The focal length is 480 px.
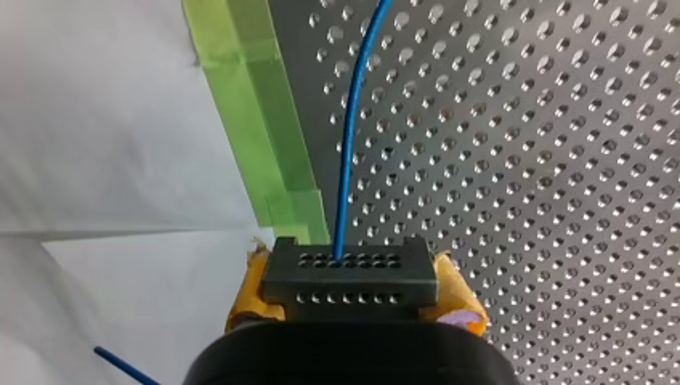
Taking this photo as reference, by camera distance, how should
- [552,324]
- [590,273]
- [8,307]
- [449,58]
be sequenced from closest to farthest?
1. [449,58]
2. [590,273]
3. [552,324]
4. [8,307]

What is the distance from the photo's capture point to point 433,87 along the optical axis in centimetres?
30.1

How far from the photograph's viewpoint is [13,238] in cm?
39.9

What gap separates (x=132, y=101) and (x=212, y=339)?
226 millimetres

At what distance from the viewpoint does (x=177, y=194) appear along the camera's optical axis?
1.165 ft

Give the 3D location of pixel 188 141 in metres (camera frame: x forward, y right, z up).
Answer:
(0.331, -0.105, 0.044)

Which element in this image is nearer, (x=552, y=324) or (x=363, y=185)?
(x=363, y=185)

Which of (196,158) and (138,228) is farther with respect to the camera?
(138,228)

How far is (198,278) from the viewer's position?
39.9 cm

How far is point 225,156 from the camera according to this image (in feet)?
1.10

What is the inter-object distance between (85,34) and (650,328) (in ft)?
1.52

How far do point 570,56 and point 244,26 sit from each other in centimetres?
19.4

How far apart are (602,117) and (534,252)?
10.7cm

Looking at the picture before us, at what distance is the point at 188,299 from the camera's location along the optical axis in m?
0.41

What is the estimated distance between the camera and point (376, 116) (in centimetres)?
31.2

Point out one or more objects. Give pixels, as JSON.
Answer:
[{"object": "black multi-hole connector block", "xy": [350, 271]}]

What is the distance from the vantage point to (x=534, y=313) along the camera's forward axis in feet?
1.27

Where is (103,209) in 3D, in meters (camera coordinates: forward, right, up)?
(0.371, -0.183, -0.002)
